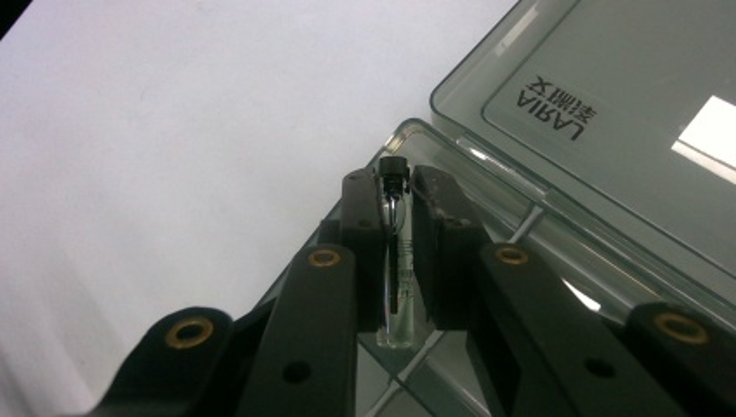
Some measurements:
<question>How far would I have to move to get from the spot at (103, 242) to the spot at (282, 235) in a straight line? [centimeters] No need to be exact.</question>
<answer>11 cm.</answer>
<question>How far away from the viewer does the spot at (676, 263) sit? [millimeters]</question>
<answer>118 mm.</answer>
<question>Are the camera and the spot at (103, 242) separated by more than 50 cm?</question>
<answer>No.</answer>
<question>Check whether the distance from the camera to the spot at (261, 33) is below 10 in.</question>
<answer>Yes.</answer>
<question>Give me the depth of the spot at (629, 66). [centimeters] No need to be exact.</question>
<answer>13 cm.</answer>
